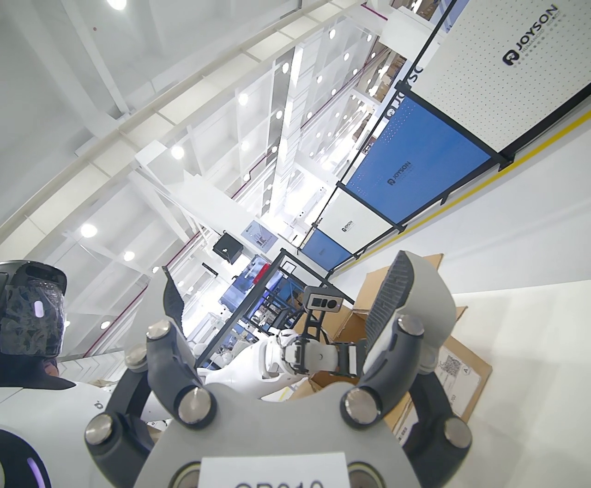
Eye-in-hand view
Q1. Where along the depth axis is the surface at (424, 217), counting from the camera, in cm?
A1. The depth is 270.4 cm.

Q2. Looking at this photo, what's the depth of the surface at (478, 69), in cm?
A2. Somewhere near 140.6 cm.

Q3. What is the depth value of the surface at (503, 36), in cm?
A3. Roughly 118.4 cm.

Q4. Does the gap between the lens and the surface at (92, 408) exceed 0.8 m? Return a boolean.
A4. False

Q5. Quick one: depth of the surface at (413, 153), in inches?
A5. It's 87.5 in away.

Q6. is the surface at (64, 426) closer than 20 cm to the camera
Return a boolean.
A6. False

